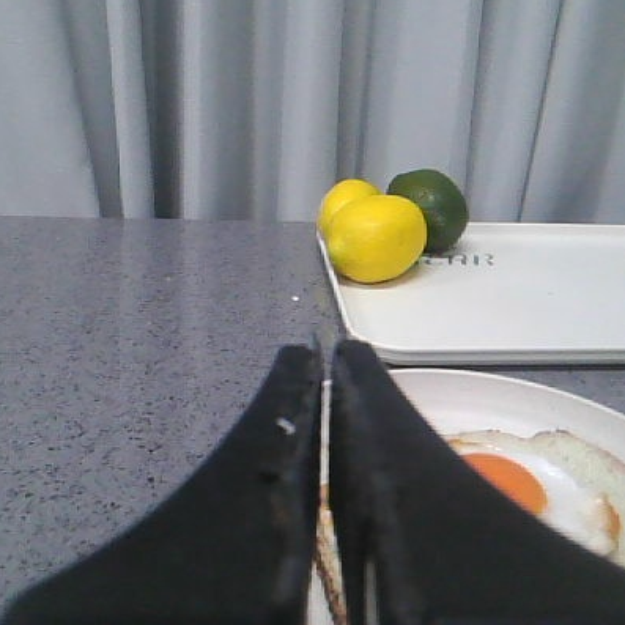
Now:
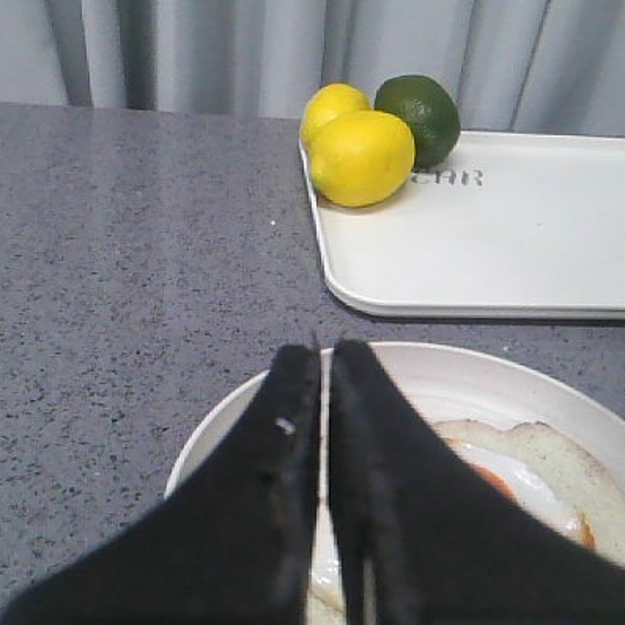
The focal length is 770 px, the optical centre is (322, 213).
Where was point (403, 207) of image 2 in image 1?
[418, 283]
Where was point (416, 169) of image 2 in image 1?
[428, 252]
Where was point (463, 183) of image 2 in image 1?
[475, 264]
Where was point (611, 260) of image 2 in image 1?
[622, 318]
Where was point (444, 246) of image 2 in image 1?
[460, 310]
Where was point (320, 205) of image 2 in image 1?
[339, 282]
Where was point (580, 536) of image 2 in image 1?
[605, 513]
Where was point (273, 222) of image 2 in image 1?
[295, 298]
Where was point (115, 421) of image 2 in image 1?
[152, 451]
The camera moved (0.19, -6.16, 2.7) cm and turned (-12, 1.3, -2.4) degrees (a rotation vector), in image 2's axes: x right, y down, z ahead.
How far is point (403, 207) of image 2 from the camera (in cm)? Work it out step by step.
Match in image 1: (418, 283)
Lens distortion: small
With the camera's turn undone = (418, 283) rotated by (12, -1.3, 2.4) degrees = (401, 125)
Disparity in y = 125 - 207 = -82 px
Pixels from centre = 125 - 213 = -88 px
Depth = (focal length * move down - pixels from centre * move ahead) / disparity = (770 * (-6.16) - (-88) * 2.7) / (-82) = (-4743.2 - (-237.6)) / (-82) = -4505.6 / (-82) = 54.9 cm
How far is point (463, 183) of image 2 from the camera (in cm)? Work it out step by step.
Match in image 1: (475, 264)
Lens distortion: small
With the camera's turn undone = (475, 264) rotated by (12, -1.3, 2.4) degrees = (459, 108)
Disparity in y = 108 - 183 = -75 px
Pixels from centre = 108 - 213 = -105 px
Depth = (focal length * move down - pixels from centre * move ahead) / disparity = (770 * (-6.16) - (-105) * 2.7) / (-75) = (-4743.2 - (-283.5)) / (-75) = -4459.7 / (-75) = 59.5 cm
